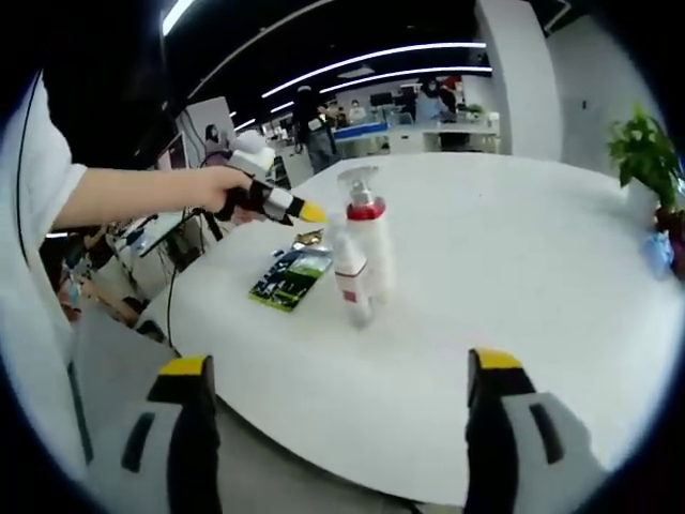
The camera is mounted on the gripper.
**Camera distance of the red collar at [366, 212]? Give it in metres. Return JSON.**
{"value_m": 0.225}

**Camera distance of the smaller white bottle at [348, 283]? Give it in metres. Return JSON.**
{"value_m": 0.226}

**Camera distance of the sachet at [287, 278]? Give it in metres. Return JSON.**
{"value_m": 0.375}

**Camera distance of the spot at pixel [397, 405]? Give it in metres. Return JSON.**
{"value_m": 0.170}

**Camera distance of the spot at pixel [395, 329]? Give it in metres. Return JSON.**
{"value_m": 0.246}

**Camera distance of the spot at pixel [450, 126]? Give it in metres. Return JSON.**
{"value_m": 2.129}

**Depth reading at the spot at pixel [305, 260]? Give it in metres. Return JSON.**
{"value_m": 0.409}

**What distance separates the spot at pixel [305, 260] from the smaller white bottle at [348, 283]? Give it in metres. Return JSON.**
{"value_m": 0.197}

